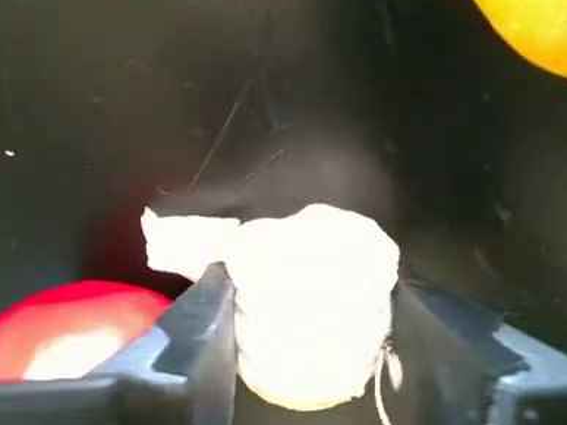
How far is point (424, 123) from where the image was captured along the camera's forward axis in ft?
0.346

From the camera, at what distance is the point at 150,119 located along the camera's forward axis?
115 mm

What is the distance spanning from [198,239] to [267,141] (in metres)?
0.032

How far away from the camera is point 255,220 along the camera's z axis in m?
0.122

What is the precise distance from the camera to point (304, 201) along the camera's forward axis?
4.67 inches

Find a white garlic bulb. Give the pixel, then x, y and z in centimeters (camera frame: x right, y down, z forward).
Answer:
[311, 315], at (0.6, 2.1, 9.9)

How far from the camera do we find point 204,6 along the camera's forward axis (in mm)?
101

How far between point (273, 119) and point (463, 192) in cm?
4.7

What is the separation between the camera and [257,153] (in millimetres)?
115

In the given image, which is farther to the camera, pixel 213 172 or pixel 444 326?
pixel 213 172

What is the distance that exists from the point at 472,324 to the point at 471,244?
46 mm

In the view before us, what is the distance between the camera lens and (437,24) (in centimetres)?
9.6

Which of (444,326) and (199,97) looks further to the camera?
(199,97)

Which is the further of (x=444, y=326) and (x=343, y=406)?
(x=343, y=406)

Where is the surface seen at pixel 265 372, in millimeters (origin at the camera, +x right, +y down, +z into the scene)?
(-4, 34, 101)

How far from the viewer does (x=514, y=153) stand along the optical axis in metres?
0.105

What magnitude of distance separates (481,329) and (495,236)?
0.048 m

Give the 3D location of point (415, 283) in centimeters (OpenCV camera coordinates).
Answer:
(2.6, 1.4, 9.3)
